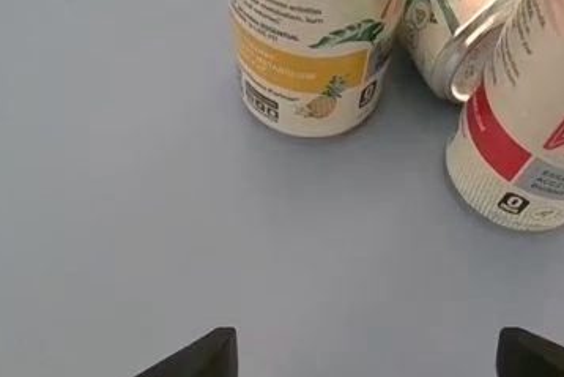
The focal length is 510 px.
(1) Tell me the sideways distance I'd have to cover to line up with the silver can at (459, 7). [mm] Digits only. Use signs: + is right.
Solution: 35
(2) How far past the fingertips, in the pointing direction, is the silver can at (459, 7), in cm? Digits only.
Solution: 9.1
